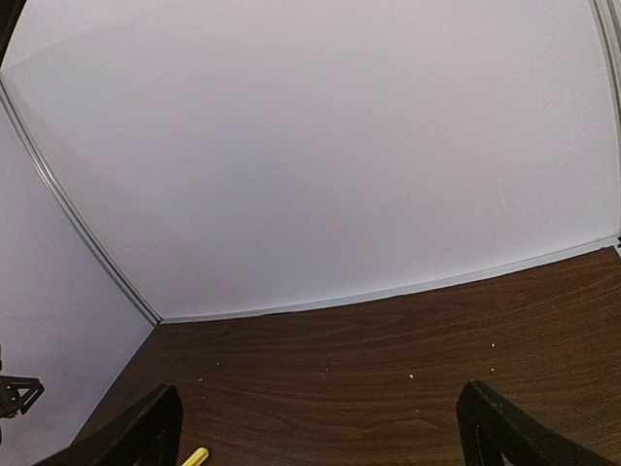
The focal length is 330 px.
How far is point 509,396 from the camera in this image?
29.2 centimetres

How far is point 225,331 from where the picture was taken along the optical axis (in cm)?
70.0

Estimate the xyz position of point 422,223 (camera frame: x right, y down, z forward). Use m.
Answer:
(0.169, -0.015, 0.479)

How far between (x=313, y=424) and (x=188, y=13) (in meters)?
0.626

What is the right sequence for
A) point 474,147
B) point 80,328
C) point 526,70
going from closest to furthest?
point 526,70, point 474,147, point 80,328

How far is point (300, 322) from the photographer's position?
1.975ft

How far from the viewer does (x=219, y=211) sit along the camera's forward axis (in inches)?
23.91

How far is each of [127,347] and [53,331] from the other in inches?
9.41

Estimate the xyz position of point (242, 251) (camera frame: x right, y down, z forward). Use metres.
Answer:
(-0.134, 0.037, 0.645)

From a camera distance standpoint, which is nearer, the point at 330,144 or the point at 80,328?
the point at 330,144

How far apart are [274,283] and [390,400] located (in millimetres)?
355

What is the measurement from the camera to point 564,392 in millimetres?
254

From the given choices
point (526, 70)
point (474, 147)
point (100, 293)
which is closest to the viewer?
point (526, 70)

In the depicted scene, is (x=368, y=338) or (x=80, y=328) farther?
(x=80, y=328)

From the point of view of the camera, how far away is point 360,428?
358 millimetres

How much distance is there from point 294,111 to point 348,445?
45.1 centimetres

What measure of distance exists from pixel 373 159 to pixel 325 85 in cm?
12.3

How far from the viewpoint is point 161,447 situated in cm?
7.8

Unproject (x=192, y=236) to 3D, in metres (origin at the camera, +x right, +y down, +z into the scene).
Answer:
(-0.252, 0.008, 0.674)

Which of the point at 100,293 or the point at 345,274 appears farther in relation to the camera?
the point at 100,293

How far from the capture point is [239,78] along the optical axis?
44.8 cm

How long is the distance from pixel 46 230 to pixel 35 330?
0.274 meters

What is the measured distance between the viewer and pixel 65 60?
527 mm
